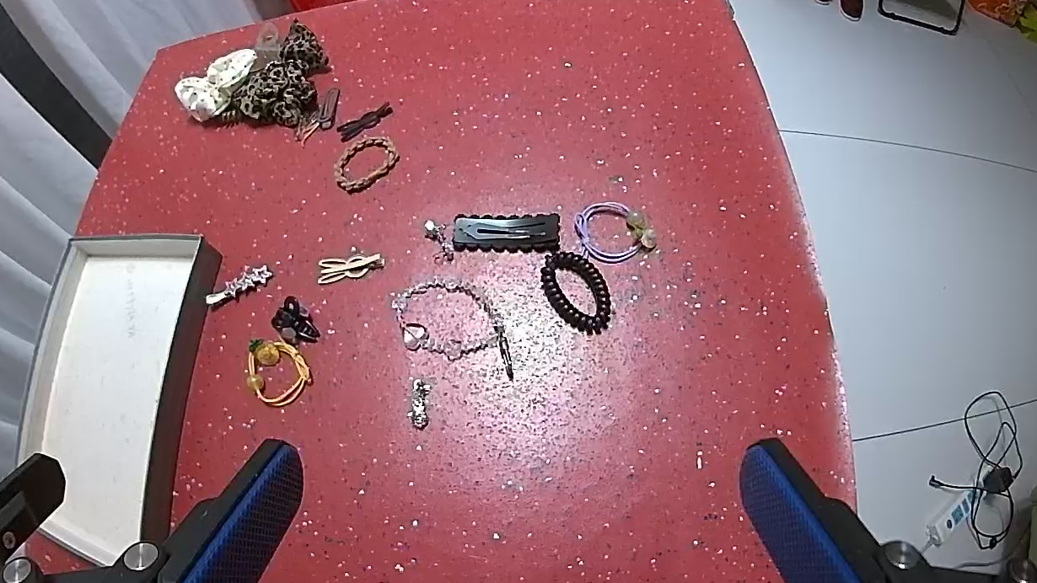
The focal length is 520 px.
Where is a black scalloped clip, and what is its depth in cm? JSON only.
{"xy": [474, 233], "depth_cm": 39.0}
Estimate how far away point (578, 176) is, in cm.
41.4
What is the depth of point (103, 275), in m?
0.404
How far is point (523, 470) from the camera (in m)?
0.327
